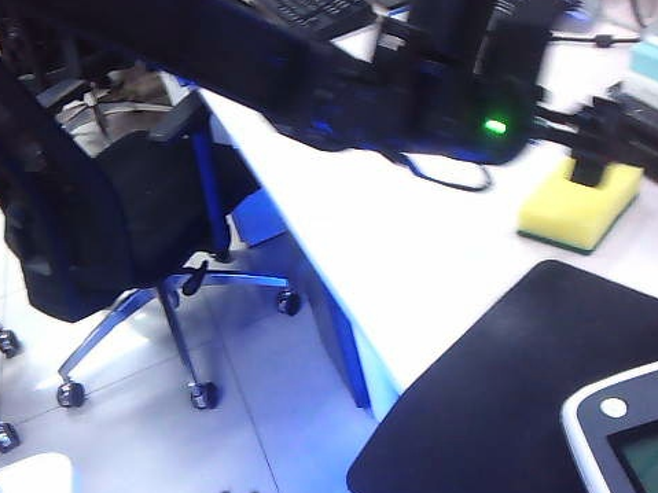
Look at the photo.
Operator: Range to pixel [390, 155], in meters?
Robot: 0.427
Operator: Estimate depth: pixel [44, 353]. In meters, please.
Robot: 1.774
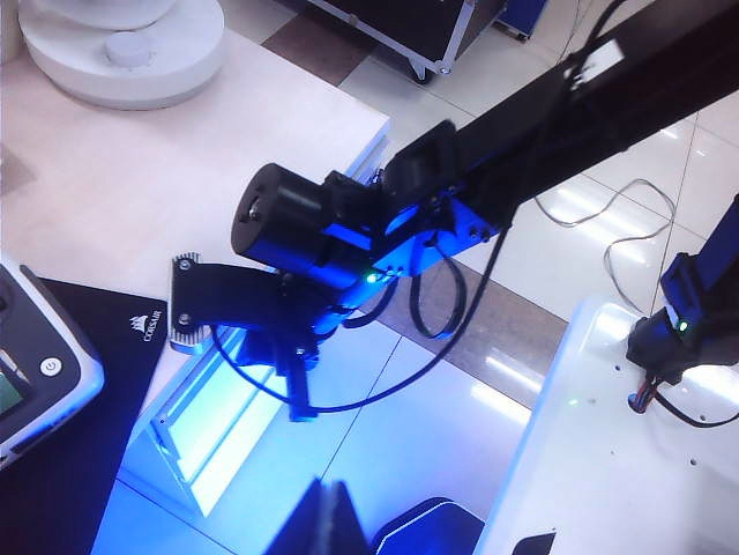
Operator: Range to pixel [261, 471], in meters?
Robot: 1.108
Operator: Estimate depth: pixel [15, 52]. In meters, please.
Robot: 0.559
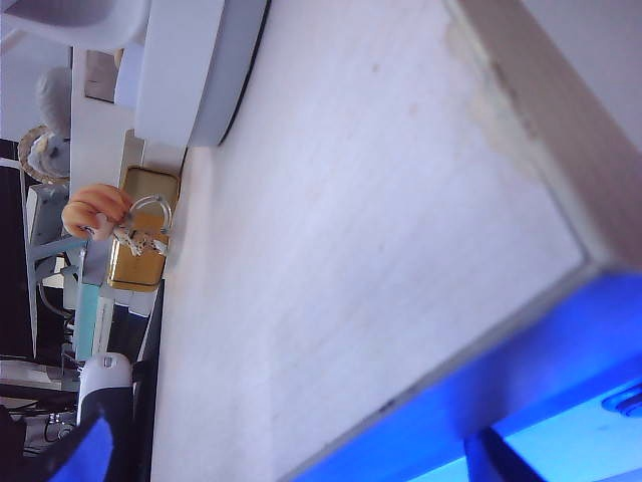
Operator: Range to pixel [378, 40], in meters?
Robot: 0.097
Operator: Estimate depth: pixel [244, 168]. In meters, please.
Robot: 0.211
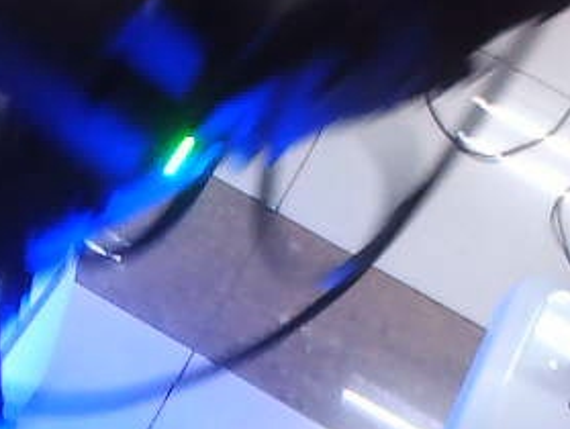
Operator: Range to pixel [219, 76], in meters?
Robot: 0.284
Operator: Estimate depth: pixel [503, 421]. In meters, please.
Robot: 0.525
